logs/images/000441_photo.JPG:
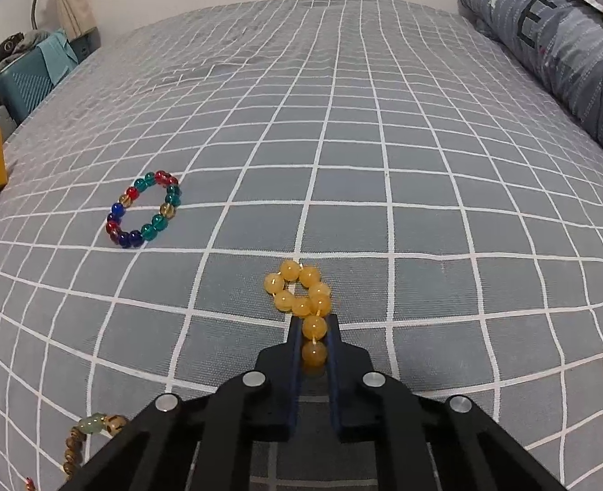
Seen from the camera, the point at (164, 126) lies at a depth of 26 cm.
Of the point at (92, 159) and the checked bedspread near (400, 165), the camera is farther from the point at (92, 159).
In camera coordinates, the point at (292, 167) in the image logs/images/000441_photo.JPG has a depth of 19 cm.
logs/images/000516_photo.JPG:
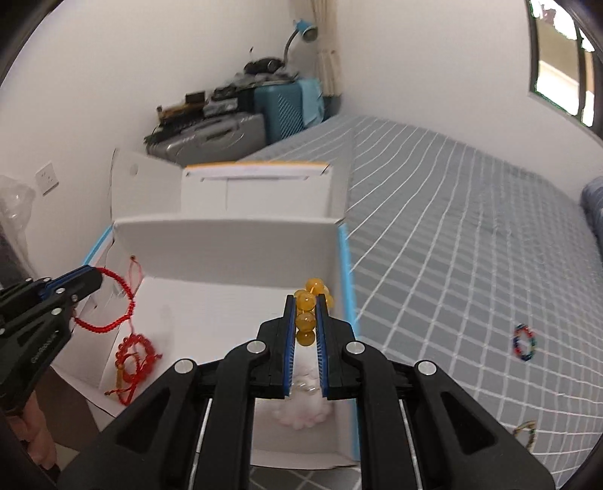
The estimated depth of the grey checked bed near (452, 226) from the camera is 48 cm.
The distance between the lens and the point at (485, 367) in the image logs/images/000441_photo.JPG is 10 cm.
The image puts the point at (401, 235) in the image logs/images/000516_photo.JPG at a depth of 44 cm.
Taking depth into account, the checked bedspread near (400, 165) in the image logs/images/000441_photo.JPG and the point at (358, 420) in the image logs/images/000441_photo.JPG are 18 cm apart.
